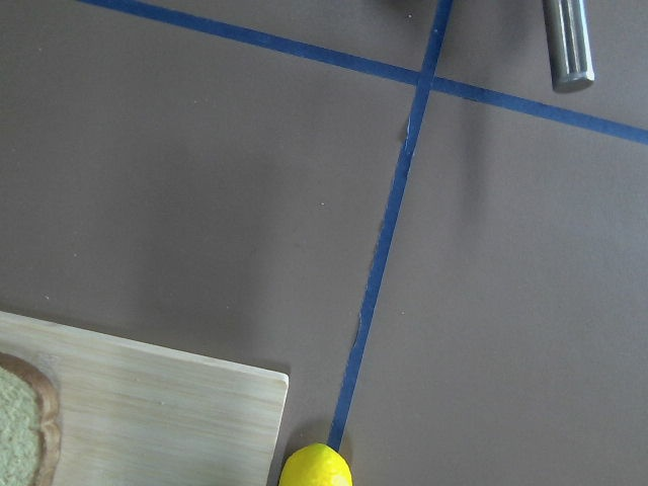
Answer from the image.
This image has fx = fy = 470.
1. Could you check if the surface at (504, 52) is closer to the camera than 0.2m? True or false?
False
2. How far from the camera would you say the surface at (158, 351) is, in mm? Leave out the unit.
342
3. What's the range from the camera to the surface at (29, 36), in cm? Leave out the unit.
33.6
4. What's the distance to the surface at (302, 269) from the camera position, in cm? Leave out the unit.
35.0
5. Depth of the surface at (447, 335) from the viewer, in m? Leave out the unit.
0.355
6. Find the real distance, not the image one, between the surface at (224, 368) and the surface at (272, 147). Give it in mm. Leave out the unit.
166
